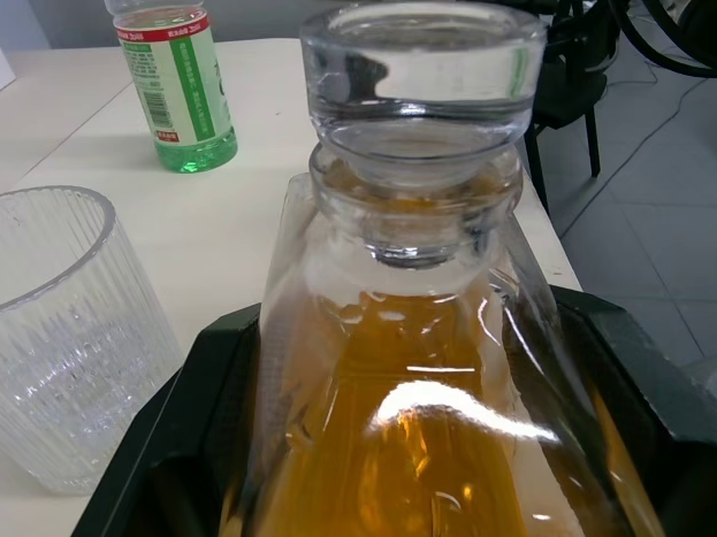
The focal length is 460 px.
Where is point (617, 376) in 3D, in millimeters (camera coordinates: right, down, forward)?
(37, 15, 64)

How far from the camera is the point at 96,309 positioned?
0.447ft

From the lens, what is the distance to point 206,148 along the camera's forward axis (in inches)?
13.87

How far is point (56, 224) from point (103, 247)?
0.043 metres

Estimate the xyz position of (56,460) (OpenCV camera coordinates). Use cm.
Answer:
(-10.6, 6.7, 15.8)

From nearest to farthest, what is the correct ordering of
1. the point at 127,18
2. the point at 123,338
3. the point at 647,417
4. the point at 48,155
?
the point at 647,417
the point at 123,338
the point at 127,18
the point at 48,155

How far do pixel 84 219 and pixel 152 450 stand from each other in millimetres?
134

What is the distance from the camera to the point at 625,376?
0.209ft

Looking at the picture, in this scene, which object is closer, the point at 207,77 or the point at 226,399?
the point at 226,399

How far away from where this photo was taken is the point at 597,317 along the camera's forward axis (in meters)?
0.073

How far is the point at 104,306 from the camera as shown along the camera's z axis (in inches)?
5.49

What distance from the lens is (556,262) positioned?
0.754ft

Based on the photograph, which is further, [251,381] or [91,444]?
[91,444]

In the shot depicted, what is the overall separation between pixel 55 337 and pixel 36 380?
0.054 feet

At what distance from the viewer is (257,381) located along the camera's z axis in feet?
0.238

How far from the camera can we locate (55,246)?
6.50 inches

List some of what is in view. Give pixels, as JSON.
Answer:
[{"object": "round glass stopper", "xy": [421, 71]}]

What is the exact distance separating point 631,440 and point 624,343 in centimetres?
1.4
